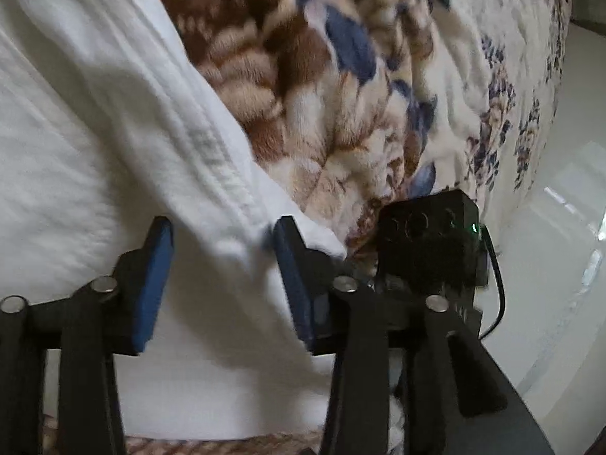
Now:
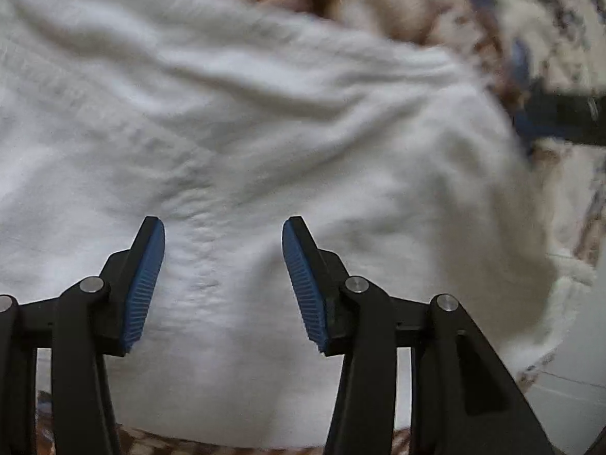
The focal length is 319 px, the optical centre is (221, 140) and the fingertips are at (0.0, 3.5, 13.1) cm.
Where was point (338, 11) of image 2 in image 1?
[298, 96]
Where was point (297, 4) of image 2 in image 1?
[266, 73]
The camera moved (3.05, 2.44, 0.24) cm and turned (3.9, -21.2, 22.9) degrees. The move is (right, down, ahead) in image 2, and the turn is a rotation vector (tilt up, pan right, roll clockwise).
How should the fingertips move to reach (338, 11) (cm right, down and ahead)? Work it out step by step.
Same point in image 1: (298, 96)
Lens distortion: too large to triangulate
Estimated depth ≈ 14.4 cm
Right of the camera ≈ 6.0 cm
Down from the camera ≈ -6.5 cm
From the fingertips = (right, down, depth) − fingertips = (6.0, -6.5, 14.4) − (0.0, 3.5, 13.1) = (6.0, -10.0, 1.3) cm
Between the fingers? no
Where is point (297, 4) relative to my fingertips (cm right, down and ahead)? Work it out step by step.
Same point in image 1: (266, 73)
Lens distortion: too large to triangulate
Estimated depth ≈ 14.3 cm
Right of the camera ≈ 3.7 cm
Down from the camera ≈ -6.7 cm
From the fingertips = (right, down, depth) − fingertips = (3.7, -6.7, 14.3) − (0.0, 3.5, 13.1) = (3.7, -10.2, 1.2) cm
Between the fingers? no
